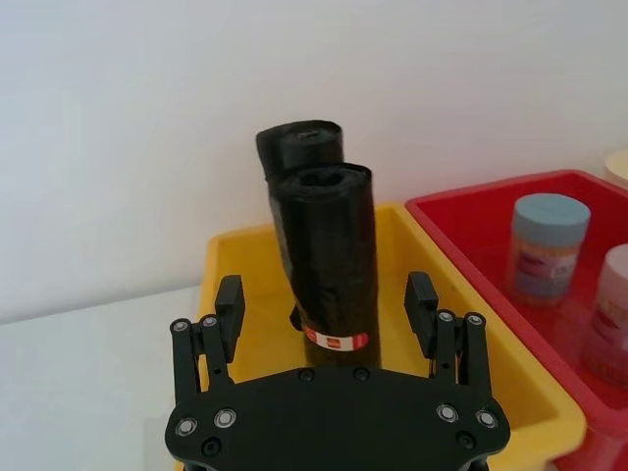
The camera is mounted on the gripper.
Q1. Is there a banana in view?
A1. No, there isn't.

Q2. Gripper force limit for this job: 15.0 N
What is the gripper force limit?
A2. 15.0 N

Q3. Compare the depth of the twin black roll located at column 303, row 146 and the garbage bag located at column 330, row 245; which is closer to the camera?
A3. The garbage bag

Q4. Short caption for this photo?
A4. Gripper near black rolls in a bin

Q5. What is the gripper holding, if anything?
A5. Nothing clearly; its jaws are open

